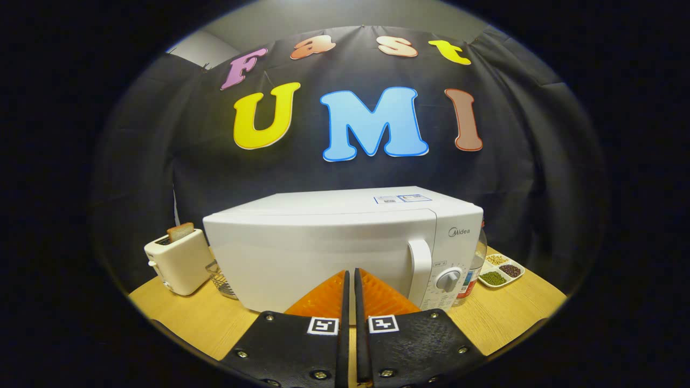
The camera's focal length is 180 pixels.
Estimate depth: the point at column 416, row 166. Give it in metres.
approximately 0.52 m
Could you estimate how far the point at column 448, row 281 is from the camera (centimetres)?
approximately 19 cm
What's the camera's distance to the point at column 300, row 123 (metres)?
approximately 0.53 m
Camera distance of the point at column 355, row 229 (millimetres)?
approximately 177 mm
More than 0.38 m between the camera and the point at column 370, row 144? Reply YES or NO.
YES
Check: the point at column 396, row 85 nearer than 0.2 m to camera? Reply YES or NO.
NO
